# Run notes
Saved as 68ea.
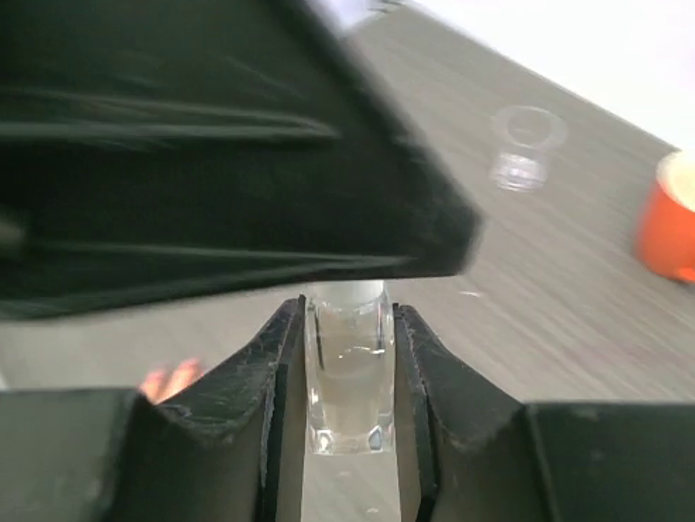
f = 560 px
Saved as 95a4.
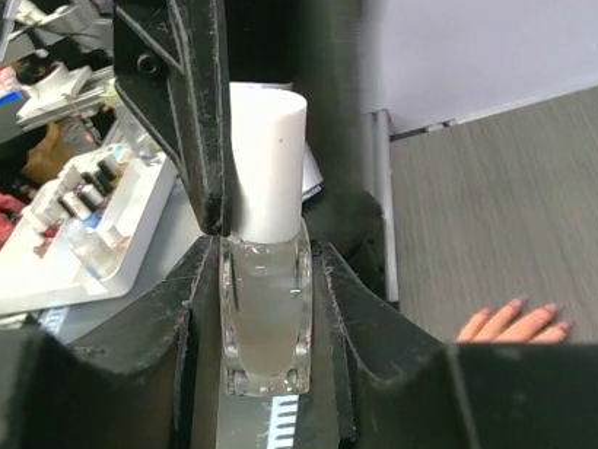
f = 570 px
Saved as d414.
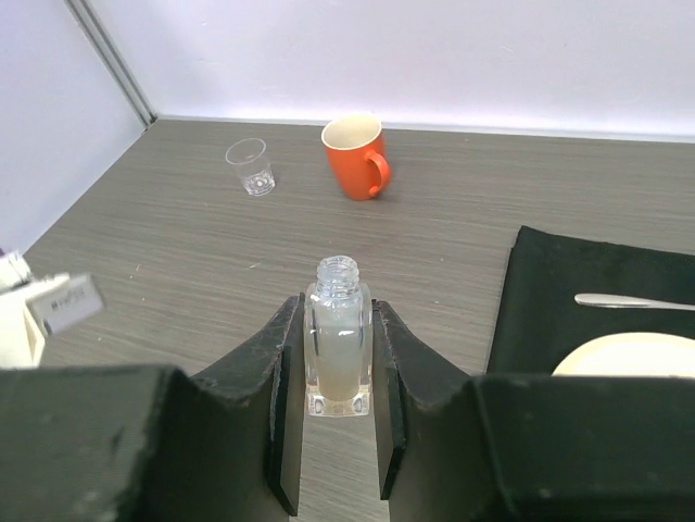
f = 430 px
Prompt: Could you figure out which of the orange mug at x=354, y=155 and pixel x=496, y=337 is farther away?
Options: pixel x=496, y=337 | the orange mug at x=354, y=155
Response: the orange mug at x=354, y=155

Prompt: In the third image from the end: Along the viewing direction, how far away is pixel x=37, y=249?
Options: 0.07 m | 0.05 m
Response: 0.07 m

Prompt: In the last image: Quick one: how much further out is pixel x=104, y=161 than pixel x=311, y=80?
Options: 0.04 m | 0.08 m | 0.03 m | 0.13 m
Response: 0.13 m

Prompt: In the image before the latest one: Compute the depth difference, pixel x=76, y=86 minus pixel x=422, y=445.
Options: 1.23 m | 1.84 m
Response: 1.23 m

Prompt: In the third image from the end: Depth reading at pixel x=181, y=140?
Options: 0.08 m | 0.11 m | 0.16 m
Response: 0.08 m

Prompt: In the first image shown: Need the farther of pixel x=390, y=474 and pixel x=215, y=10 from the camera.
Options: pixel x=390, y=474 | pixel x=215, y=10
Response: pixel x=390, y=474

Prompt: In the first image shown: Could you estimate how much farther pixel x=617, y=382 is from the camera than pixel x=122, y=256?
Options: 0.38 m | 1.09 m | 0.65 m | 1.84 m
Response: 0.38 m

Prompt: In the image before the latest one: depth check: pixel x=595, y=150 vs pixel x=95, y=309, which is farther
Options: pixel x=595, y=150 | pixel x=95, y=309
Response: pixel x=95, y=309

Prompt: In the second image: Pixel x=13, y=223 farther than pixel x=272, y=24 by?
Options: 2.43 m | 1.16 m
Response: 2.43 m

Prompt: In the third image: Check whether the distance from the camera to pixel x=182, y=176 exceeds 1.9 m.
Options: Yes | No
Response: No

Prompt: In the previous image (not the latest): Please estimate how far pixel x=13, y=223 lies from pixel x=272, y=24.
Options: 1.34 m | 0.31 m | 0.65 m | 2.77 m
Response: 2.77 m

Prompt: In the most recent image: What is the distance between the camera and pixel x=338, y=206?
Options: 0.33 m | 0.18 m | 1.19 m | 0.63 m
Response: 0.63 m

